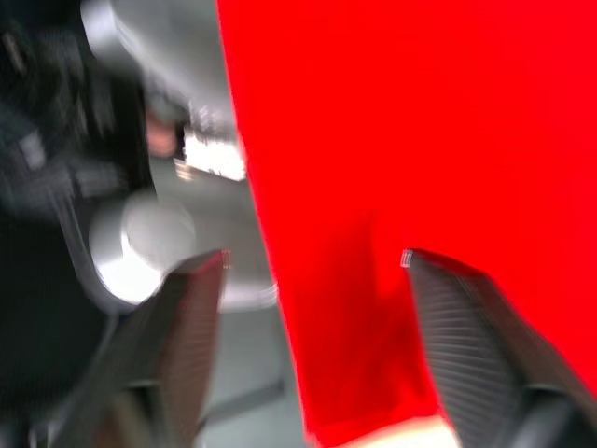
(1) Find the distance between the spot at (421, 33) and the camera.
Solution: Approx. 16.1 cm.
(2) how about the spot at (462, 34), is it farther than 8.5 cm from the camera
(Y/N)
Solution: Y.
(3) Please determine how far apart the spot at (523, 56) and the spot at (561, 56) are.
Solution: Approx. 1.6 cm.
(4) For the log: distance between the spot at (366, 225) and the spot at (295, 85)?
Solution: Approx. 6.4 cm.
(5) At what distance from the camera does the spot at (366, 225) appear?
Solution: Approx. 11.7 cm.
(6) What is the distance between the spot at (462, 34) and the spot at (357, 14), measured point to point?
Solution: Approx. 4.9 cm.
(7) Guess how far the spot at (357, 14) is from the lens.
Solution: Approx. 15.8 cm.
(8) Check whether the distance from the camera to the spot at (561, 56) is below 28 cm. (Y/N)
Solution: Y.
